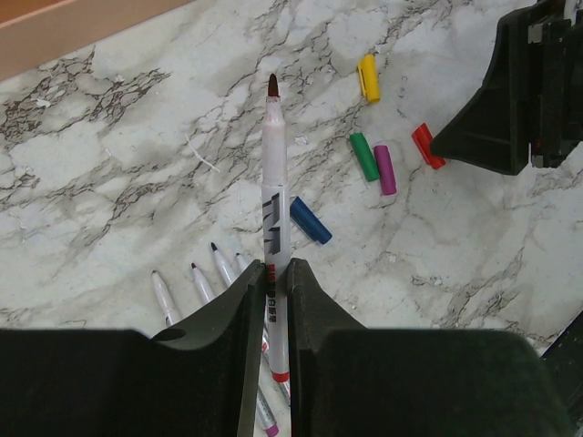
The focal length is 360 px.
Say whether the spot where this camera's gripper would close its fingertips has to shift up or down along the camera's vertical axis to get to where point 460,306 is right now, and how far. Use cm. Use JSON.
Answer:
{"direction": "down", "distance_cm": 5.2}

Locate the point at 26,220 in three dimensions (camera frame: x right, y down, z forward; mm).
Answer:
(-182, -2, 240)

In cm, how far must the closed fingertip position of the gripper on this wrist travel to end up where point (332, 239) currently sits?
14.3

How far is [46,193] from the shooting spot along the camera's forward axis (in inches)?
9.66

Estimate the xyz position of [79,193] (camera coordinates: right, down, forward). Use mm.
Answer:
(-152, -21, 250)

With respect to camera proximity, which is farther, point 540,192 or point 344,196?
point 540,192

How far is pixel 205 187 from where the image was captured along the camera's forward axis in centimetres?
27.1

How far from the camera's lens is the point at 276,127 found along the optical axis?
119 millimetres

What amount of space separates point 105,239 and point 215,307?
19.1cm

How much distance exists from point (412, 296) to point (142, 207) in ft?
0.73

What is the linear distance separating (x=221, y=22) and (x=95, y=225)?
7.62 inches

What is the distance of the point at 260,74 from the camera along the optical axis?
0.974 feet

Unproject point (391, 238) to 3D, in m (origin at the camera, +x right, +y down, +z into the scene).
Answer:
(0.080, 0.013, 0.298)

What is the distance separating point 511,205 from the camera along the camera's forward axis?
0.33 metres

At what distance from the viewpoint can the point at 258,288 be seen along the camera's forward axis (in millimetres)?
114

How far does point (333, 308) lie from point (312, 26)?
0.976 feet

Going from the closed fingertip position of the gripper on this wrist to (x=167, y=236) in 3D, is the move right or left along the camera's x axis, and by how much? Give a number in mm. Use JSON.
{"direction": "left", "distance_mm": 85}

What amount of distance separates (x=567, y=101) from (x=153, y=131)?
0.893 feet

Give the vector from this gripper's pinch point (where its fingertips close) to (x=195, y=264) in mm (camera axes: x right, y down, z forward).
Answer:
(-65, 12, 111)

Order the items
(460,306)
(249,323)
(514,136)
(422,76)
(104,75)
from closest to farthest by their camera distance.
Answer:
(249,323), (514,136), (104,75), (460,306), (422,76)

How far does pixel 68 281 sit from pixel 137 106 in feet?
0.45

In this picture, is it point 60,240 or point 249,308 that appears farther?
point 60,240

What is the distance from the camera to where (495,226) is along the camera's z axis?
0.32m

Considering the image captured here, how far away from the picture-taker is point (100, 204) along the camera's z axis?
0.827ft

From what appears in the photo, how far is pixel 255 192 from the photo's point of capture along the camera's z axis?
0.28 metres

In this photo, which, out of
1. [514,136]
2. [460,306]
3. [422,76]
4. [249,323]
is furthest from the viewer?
[422,76]
